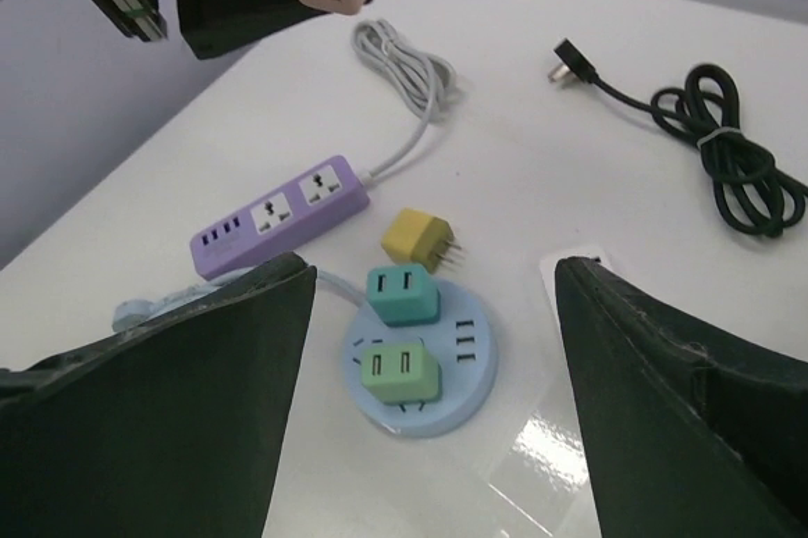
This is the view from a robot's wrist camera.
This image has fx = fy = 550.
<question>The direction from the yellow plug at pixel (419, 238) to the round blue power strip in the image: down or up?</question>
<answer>Down</answer>
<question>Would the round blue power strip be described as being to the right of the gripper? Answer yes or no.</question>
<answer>Yes</answer>
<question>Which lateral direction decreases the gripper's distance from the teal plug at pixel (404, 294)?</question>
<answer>Left</answer>
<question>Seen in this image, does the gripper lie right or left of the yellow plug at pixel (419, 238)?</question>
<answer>Right</answer>
